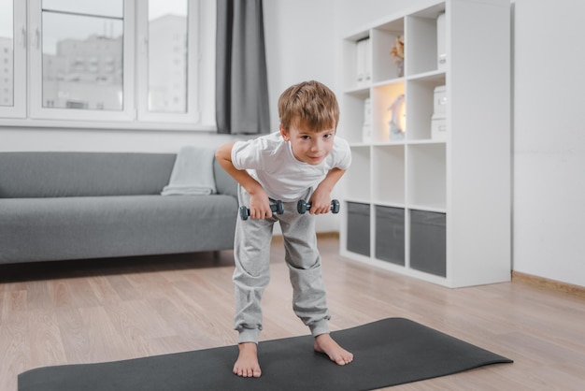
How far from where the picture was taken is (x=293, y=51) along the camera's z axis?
4383mm

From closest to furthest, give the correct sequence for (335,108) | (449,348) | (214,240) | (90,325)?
(335,108), (449,348), (90,325), (214,240)

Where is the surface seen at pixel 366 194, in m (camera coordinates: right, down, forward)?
(0.48, -0.01, 3.67)

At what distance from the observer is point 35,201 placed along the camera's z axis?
118 inches

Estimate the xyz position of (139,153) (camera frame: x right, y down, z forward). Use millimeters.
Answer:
(-1011, -275, 3719)

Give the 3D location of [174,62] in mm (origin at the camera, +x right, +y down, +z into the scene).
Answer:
(-861, -970, 4094)

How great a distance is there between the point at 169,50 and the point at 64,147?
1019 mm

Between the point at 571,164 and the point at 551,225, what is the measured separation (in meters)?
0.31

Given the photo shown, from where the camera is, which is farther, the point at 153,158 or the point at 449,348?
the point at 153,158

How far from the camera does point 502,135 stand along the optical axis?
286 cm

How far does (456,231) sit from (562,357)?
1.05 metres

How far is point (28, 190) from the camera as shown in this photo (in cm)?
337

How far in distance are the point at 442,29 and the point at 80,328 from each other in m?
2.21

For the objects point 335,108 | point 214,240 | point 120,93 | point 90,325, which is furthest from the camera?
point 120,93

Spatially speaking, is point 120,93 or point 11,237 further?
point 120,93

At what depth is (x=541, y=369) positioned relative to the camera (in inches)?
64.5

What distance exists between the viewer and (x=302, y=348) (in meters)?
1.79

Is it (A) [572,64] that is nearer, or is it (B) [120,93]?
(A) [572,64]

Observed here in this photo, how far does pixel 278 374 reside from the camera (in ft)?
5.17

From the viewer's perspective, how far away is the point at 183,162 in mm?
3699

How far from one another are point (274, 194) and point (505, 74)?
1755 mm

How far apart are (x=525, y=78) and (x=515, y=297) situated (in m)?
1.11

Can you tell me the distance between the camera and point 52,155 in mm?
3461
